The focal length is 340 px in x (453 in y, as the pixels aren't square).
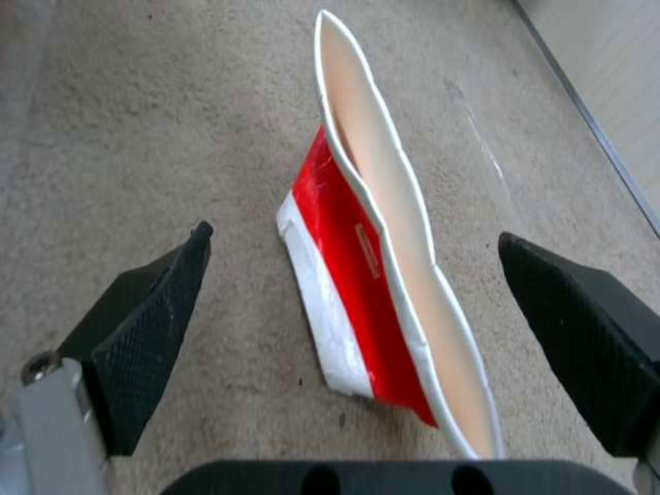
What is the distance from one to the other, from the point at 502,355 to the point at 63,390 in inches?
10.47

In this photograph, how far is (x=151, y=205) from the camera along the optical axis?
172mm

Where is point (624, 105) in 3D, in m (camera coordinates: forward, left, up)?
(0.614, -0.539, 0.197)

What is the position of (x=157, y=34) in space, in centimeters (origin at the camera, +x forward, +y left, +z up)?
(22.2, 11.6, 10.6)

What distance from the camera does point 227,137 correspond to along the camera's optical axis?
0.705ft

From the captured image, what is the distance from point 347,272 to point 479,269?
0.561 feet

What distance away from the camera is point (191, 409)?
14.1 cm

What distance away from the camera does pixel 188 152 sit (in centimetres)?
19.6

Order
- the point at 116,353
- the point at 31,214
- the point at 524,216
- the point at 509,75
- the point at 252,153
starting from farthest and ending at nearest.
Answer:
the point at 509,75 → the point at 524,216 → the point at 252,153 → the point at 31,214 → the point at 116,353

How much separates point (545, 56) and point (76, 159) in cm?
86.2

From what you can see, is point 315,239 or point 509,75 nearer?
point 315,239

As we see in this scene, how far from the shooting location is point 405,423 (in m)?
0.181

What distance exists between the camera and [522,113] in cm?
50.6

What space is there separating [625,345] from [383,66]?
33.2cm

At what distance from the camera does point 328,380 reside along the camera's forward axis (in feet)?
0.547

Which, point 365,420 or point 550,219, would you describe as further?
point 550,219

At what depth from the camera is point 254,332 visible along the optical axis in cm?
16.8

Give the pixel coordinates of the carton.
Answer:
(358,274)
